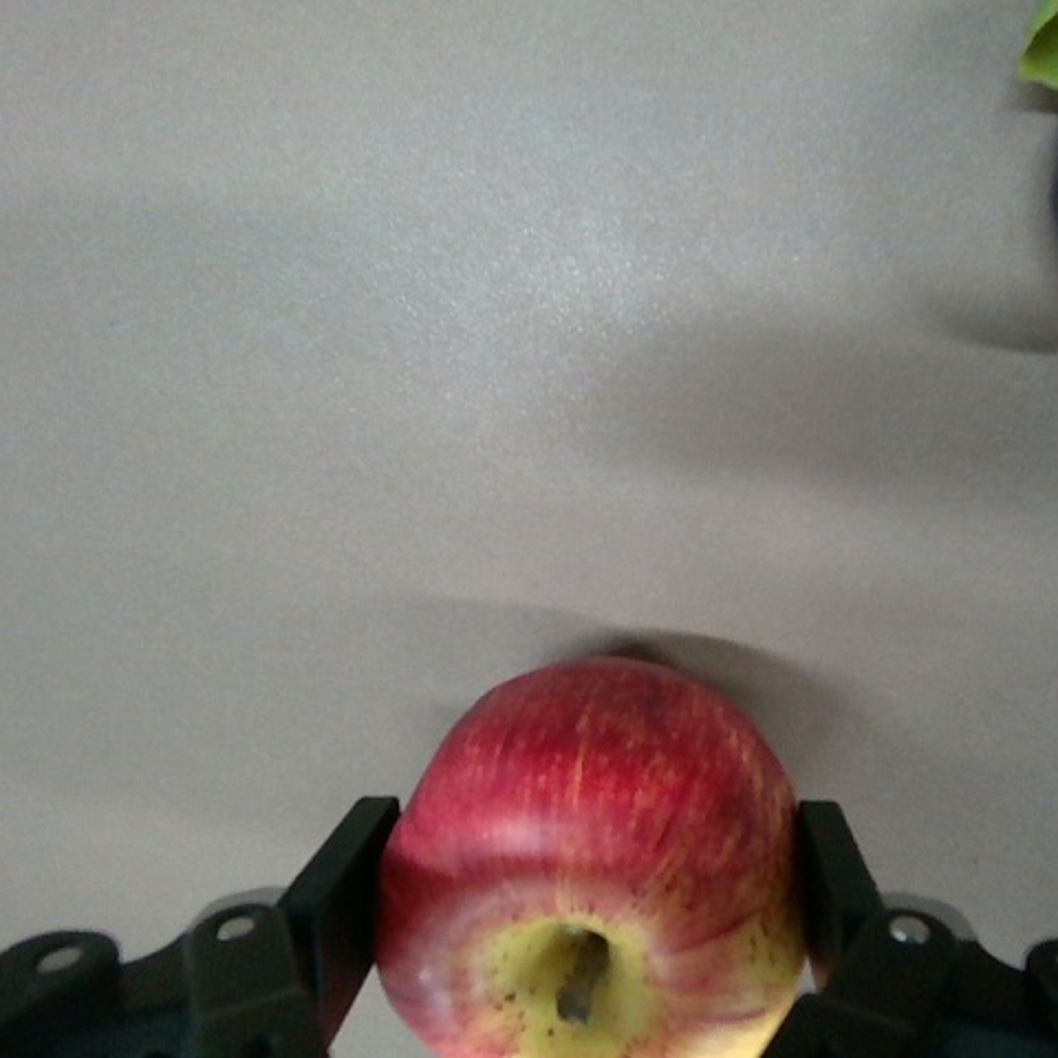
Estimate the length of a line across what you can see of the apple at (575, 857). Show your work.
Actual span: about 6.2 cm
Opposite edges: (384, 857), (792, 857)
Apparent span = 792 - 384 = 408 px
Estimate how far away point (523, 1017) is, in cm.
12.4
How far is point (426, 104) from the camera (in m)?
0.163
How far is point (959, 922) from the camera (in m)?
0.113
